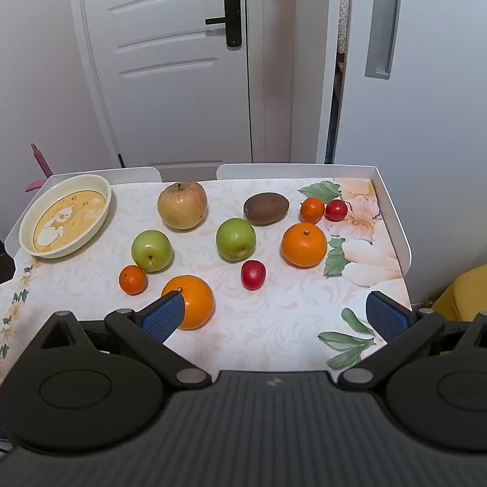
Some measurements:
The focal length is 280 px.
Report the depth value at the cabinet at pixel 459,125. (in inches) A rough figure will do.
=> I'd say 18 inches.
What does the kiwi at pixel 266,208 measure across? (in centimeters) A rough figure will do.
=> Around 6 centimeters across.
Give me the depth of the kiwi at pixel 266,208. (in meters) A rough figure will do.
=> Looks like 0.40 meters.
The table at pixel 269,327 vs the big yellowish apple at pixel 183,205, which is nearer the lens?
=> The table is closest.
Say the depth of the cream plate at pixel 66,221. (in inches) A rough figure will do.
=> Around 16 inches.
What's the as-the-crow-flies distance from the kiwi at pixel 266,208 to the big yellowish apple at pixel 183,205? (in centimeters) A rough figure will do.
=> Around 12 centimeters.
